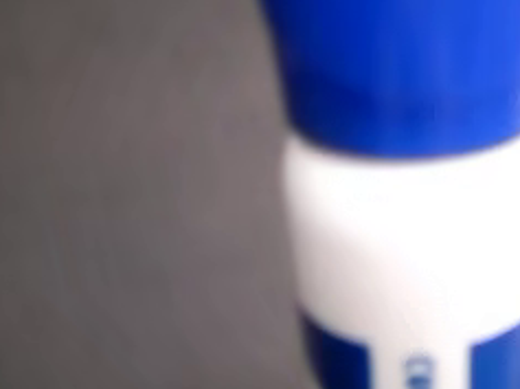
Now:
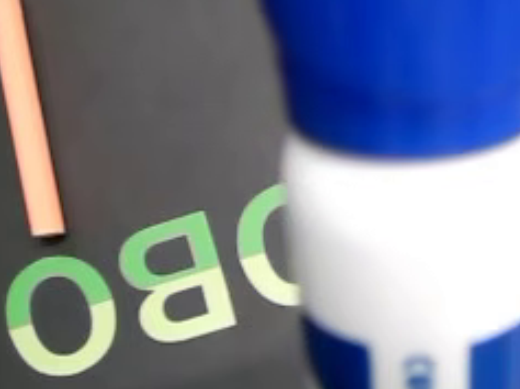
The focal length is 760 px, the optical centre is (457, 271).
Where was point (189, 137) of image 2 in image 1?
out of view
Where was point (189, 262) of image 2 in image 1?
out of view
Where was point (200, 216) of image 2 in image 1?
out of view
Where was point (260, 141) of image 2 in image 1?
out of view
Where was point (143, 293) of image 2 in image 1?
out of view
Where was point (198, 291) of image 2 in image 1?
out of view
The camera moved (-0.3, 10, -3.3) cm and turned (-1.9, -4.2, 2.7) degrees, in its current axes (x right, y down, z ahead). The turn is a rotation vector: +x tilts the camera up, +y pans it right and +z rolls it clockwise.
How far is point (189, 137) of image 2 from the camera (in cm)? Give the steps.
Same point in image 1: out of view, so can't triangulate
Estimated depth ~ 24.8 cm
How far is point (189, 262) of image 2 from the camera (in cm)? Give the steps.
Same point in image 1: out of view, so can't triangulate
Estimated depth ~ 24.9 cm
